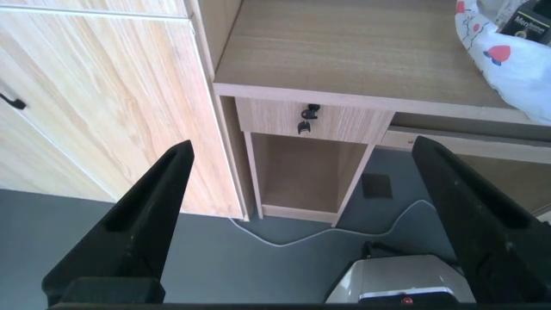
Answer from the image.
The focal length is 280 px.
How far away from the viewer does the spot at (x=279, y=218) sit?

~42.9 in.

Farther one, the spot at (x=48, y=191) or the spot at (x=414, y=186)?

The spot at (x=414, y=186).

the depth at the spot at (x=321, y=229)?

~41.9 in.

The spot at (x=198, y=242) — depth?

~41.1 in.

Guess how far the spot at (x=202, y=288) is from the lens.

~37.8 in.

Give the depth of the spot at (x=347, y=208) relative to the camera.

~43.7 in.

